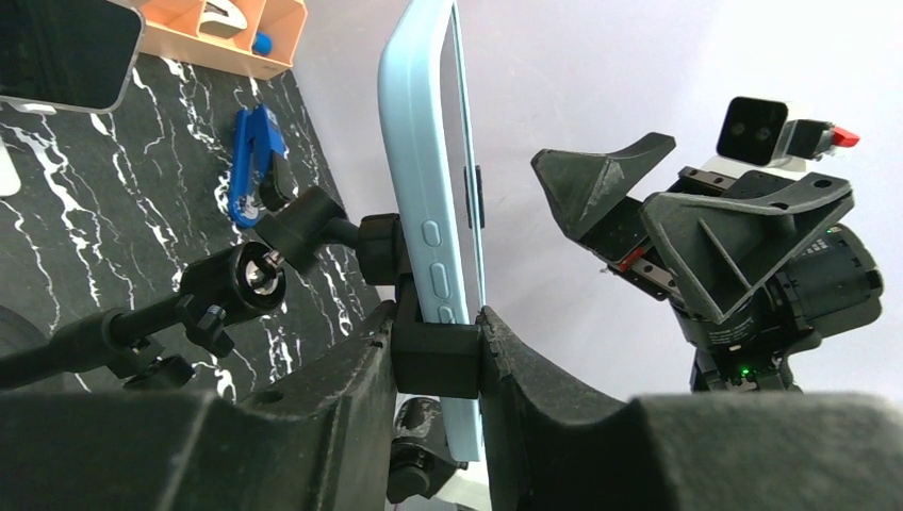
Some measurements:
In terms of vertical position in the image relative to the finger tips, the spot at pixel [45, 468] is further down.
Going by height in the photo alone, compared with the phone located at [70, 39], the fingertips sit lower.
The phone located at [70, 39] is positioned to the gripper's left.
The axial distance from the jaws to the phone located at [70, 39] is 7 in.
